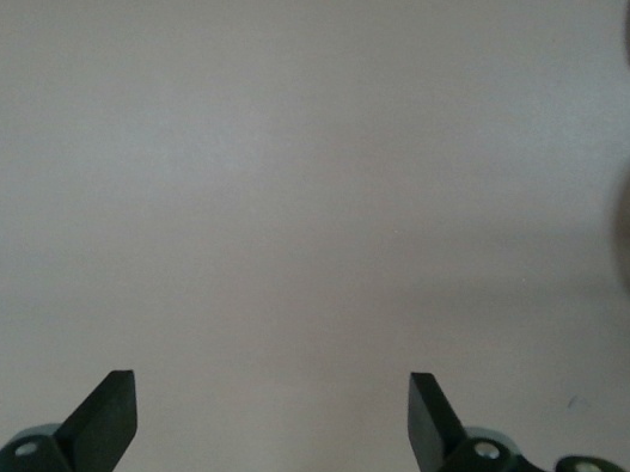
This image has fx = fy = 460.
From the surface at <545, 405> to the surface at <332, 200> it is 39.7 cm.
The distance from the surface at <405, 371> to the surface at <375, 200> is 23.7 cm.
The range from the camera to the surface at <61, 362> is 67.2 cm.
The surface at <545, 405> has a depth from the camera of 63.2 cm.
